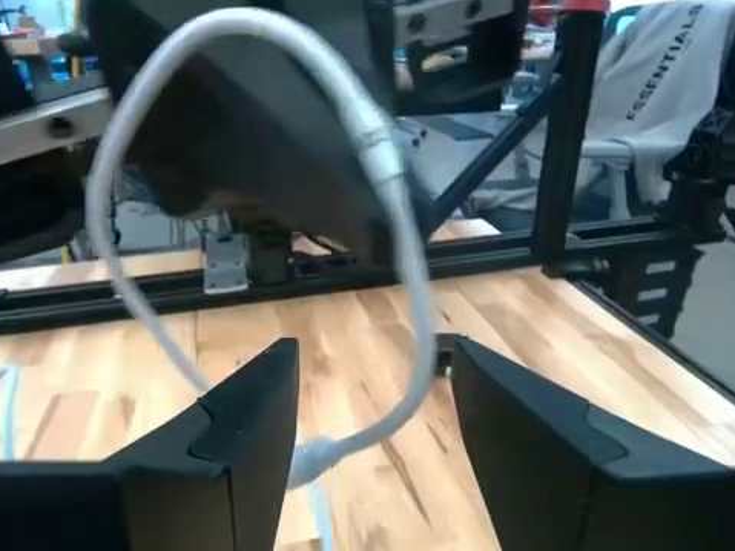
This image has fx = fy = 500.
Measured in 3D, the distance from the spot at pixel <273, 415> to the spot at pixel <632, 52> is 160.5 centimetres.
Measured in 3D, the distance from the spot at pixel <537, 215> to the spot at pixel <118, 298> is 52.1 centimetres.
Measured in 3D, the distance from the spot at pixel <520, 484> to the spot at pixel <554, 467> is 1.1 centimetres.
